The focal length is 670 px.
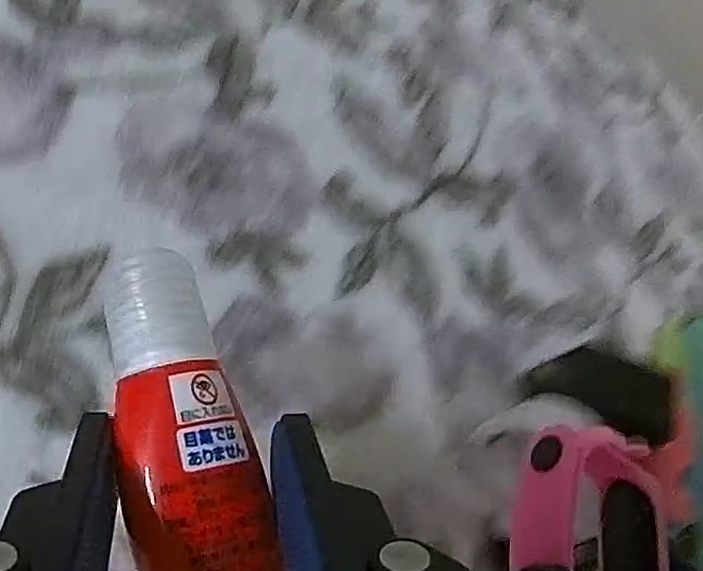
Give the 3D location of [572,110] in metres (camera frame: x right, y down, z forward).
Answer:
(0.130, -0.096, 0.359)

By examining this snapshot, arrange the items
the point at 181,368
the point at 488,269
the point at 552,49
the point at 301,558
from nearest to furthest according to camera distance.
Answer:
the point at 301,558 → the point at 181,368 → the point at 488,269 → the point at 552,49

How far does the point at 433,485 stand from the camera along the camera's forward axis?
0.762 ft

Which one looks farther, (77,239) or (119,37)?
(119,37)

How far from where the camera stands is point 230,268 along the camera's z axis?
0.738ft

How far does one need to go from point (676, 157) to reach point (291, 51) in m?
0.28

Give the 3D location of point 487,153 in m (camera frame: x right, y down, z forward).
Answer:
(0.066, -0.061, 0.307)

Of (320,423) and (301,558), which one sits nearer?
(301,558)

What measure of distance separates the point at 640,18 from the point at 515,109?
7.80 inches

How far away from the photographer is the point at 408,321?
9.91 inches

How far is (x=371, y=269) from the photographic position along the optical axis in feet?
0.83

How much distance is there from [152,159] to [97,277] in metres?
0.05

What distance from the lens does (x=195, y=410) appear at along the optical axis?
0.360 feet

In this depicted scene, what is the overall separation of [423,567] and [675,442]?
243 mm

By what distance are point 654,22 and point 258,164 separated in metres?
0.36

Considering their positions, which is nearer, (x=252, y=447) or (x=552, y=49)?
(x=252, y=447)

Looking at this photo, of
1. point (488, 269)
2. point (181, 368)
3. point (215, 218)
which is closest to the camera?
point (181, 368)

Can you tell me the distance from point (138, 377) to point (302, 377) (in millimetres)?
114

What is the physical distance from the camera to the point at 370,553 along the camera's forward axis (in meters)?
0.09

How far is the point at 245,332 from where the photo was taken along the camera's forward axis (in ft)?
0.72

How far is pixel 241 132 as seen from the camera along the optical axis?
248 mm

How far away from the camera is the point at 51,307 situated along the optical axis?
190 millimetres

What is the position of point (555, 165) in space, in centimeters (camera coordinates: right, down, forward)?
(10.7, -5.9, 32.8)
